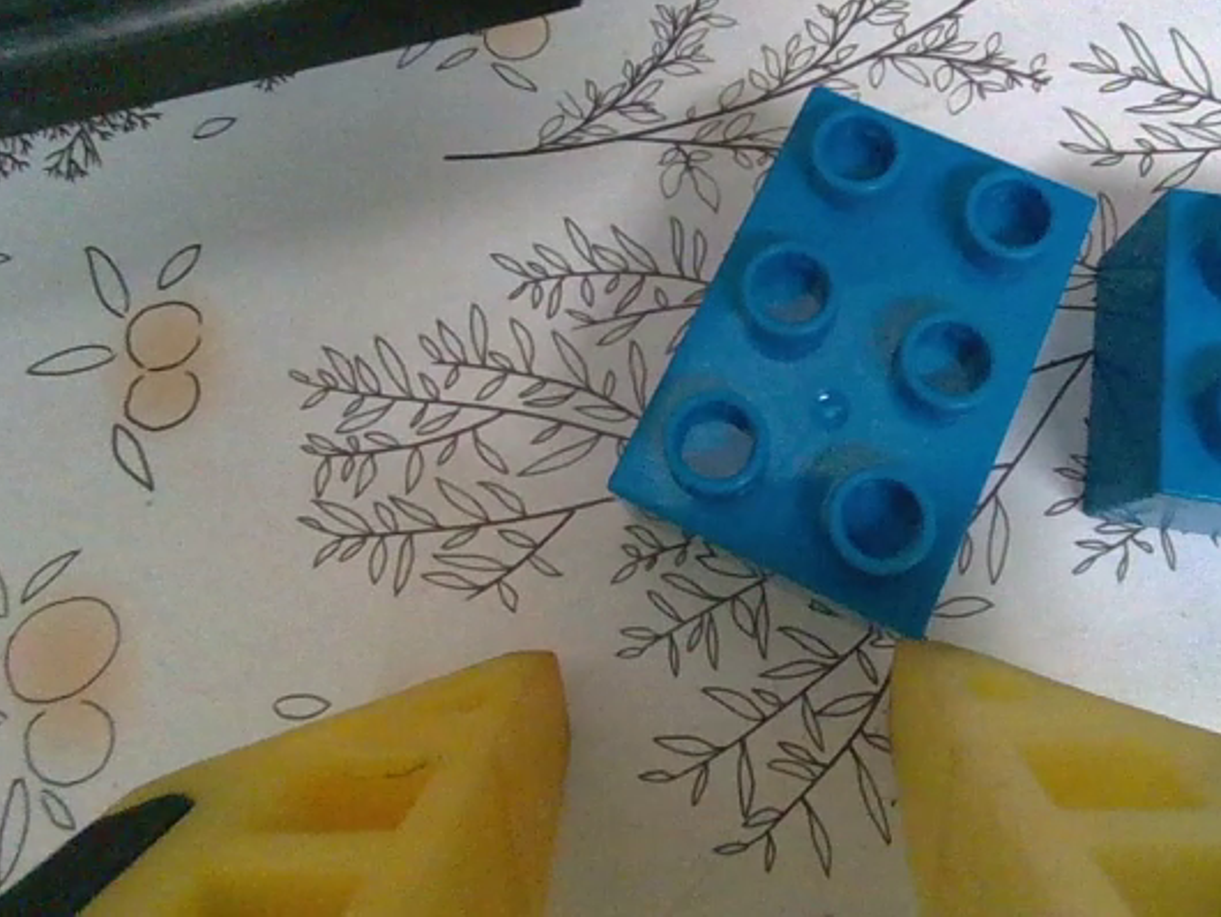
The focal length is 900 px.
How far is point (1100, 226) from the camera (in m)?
0.110
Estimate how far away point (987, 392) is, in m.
0.081
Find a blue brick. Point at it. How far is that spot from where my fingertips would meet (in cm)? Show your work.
Where the fingertips would meet: at (725, 694), depth ~ 9.4 cm
Blue brick: at (821, 432), depth ~ 8.4 cm
Ahead = object depth - fingertip depth = 8.4 - 9.4 = -1.0 cm
Right of the fingertips ~ 0.9 cm
Down from the fingertips ~ -2.8 cm
Straight-line distance = sqrt(ahead**2 + right**2 + down**2) = sqrt((-1.0)**2 + 0.9**2 + (-2.8)**2) = 3.1 cm
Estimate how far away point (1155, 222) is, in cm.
9.3
